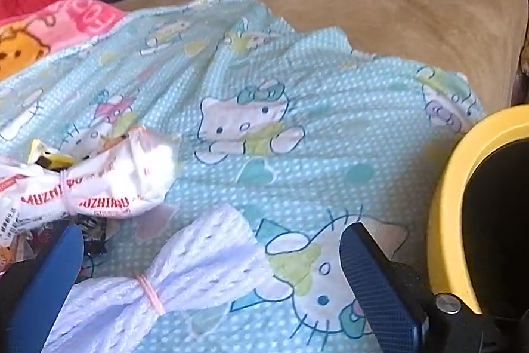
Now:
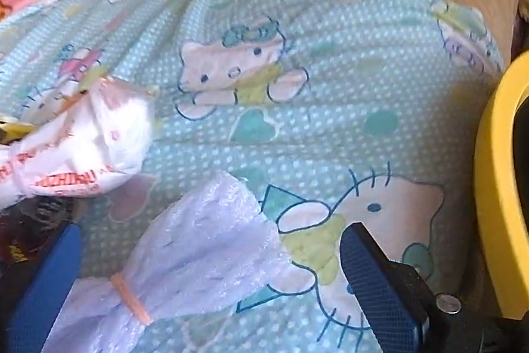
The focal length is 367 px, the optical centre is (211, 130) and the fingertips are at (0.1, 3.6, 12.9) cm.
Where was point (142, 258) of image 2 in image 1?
[162, 263]
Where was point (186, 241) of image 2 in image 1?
[195, 252]
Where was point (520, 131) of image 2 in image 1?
[480, 182]
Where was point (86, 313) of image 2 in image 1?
[114, 301]
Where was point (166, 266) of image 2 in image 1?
[179, 269]
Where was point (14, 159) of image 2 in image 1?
[64, 183]
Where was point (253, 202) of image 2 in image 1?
[247, 228]
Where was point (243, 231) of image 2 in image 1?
[239, 249]
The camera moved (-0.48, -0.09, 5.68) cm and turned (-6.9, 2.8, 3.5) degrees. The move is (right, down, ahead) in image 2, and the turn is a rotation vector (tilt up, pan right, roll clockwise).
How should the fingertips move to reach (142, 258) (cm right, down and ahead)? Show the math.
Match in image 1: (162, 263)
Lens distortion: small
With the camera's turn undone = (162, 263) rotated by (6.9, -2.8, -3.5) degrees = (152, 219)
Parallax in y = 219 - 258 = -39 px
Pixels from centre = 219 - 130 = 89 px
Depth = (focal length × move down - pixels from centre × move ahead) / parallax = (367 × (-0.09) - 89 × 5.68) / (-39) = (-33.03 - 505.52) / (-39) = -538.55 / (-39) = 13.8 cm
Right of the camera ≈ -2.7 cm
Down from the camera ≈ 5.1 cm
From the fingertips = (right, down, depth) - fingertips = (-2.7, 5.1, 13.8) - (0.1, 3.6, 12.9) = (-2.8, 1.5, 0.9) cm
Would the fingertips close on that exact spot? maybe
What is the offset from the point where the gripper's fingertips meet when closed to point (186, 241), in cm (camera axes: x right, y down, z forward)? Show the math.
Match in image 1: (195, 252)
Lens distortion: too large to triangulate
Estimated depth ≈ 14.7 cm
Right of the camera ≈ -1.1 cm
Down from the camera ≈ 4.6 cm
From the fingertips = (right, down, depth) - fingertips = (-1.1, 4.6, 14.7) - (0.1, 3.6, 12.9) = (-1.2, 1.0, 1.8) cm
Would the fingertips close on that exact spot? maybe
